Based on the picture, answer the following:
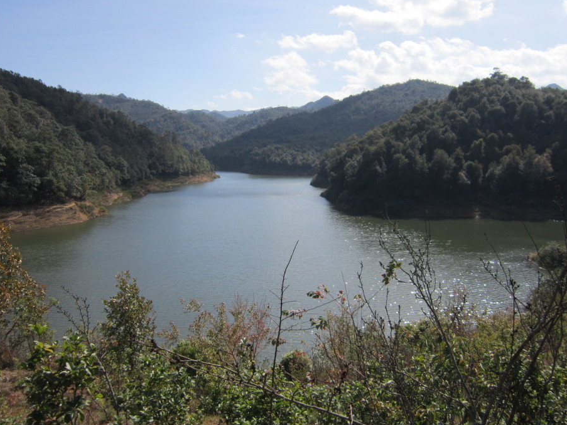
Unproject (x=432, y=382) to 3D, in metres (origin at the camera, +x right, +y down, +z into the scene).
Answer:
(1.19, 1.35, 3.26)

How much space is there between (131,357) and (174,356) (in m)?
6.87

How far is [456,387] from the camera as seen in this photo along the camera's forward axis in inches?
110

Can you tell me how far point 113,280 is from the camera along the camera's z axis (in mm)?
18736

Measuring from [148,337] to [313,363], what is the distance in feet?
12.7

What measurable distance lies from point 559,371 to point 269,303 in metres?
12.8

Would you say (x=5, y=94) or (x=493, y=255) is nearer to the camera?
(x=493, y=255)

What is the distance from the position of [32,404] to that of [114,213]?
39888 mm

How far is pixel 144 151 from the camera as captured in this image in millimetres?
65231

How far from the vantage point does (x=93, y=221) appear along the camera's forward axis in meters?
35.1

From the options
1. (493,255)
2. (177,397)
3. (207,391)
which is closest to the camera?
(177,397)

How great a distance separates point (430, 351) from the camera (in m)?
5.73

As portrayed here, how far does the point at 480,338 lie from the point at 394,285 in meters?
8.24

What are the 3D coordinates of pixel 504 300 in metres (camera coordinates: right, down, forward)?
(9.07, 3.61, 16.77)

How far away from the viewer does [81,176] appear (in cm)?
4018

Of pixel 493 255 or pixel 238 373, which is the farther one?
pixel 493 255

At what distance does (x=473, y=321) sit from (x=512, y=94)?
134 ft

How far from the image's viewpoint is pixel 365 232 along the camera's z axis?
29374mm

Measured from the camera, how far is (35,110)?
50455 millimetres

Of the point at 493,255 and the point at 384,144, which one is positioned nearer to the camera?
the point at 493,255

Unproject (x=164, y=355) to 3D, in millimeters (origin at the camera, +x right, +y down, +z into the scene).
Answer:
(-611, 737, 2104)

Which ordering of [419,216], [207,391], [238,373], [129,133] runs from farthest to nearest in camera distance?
[129,133], [419,216], [207,391], [238,373]

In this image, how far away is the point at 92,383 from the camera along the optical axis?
2.75 meters
